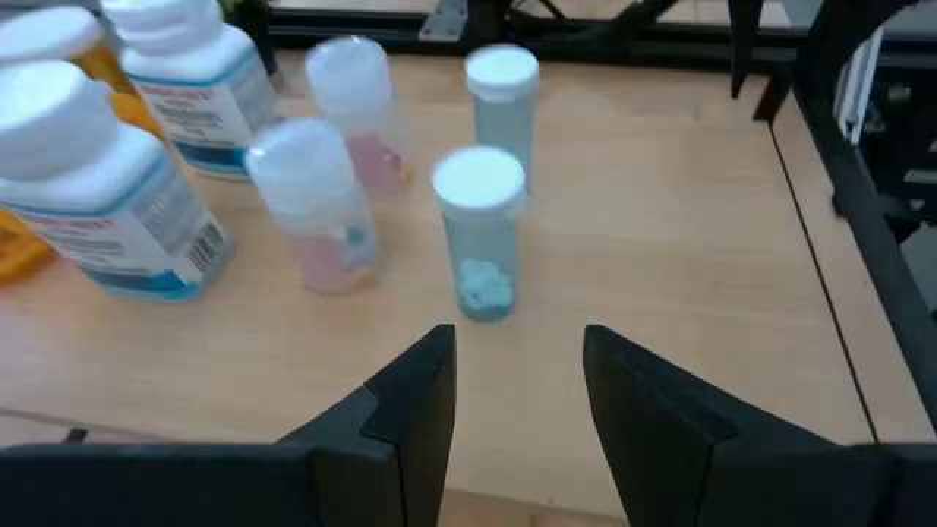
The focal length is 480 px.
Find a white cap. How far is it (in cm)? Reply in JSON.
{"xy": [502, 66], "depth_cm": 17.0}
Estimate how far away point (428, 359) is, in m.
0.086
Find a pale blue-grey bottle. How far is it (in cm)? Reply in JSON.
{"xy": [479, 173], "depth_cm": 13.6}
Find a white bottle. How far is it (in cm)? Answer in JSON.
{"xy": [95, 189], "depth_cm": 14.5}
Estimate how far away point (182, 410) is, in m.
0.157
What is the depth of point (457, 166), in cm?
13.8
